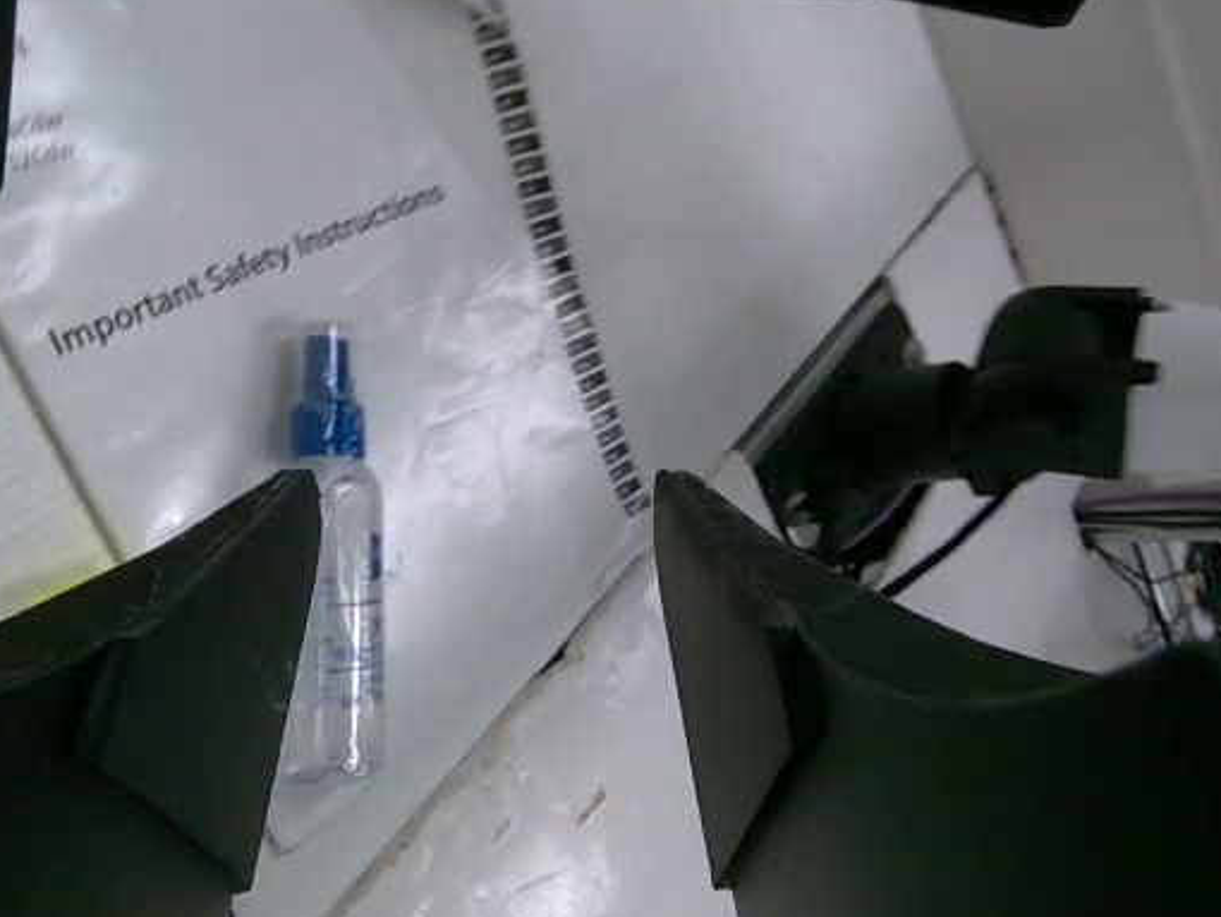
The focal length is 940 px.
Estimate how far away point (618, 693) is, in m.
0.376
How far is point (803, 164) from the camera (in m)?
0.532
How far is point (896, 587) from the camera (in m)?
0.526
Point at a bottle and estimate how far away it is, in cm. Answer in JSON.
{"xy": [331, 614], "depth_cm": 26.1}
